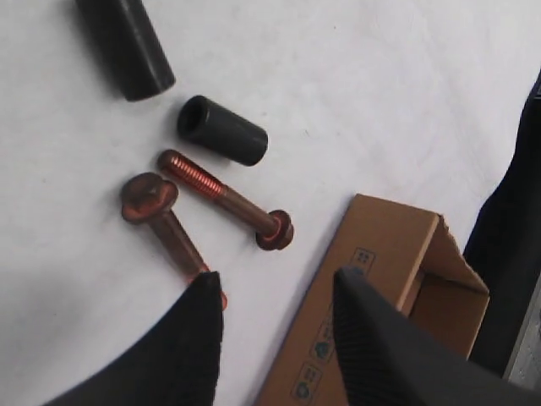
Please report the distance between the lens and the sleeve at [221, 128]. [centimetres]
Around 15.5 cm.
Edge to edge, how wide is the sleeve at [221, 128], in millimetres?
Around 17 mm.
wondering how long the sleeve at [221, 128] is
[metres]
Around 0.037 m.
